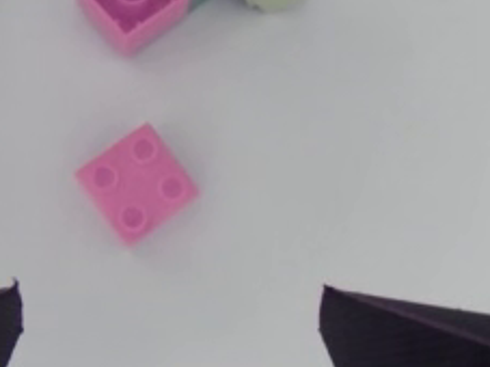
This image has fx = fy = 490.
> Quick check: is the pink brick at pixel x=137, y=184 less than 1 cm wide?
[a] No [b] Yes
a
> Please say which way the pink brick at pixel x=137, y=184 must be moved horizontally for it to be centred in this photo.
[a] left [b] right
b
